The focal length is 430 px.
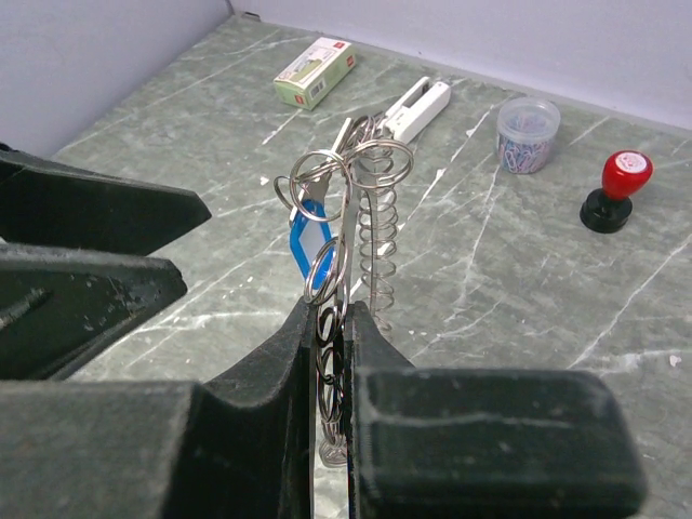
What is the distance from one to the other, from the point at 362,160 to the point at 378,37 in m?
0.565

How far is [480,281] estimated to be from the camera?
39.7cm

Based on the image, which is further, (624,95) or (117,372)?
(624,95)

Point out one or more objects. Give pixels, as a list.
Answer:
- ring (344, 168)

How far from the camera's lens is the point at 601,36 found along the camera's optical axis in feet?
1.497

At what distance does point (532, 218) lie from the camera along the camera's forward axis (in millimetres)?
425

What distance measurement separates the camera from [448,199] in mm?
454

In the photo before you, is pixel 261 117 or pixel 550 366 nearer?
pixel 550 366

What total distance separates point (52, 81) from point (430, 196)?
21.78 inches

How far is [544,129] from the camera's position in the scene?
417 millimetres

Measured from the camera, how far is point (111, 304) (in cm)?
12.6

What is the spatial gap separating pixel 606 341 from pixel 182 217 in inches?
13.43

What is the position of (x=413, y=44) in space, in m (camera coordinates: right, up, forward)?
(0.086, 0.305, 0.610)

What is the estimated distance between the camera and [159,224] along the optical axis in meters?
0.180

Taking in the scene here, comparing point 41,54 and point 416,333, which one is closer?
point 416,333

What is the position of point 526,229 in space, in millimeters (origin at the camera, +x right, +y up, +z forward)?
(170, 26, 419)

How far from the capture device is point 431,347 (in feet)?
1.214

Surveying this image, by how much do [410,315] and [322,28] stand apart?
0.527m
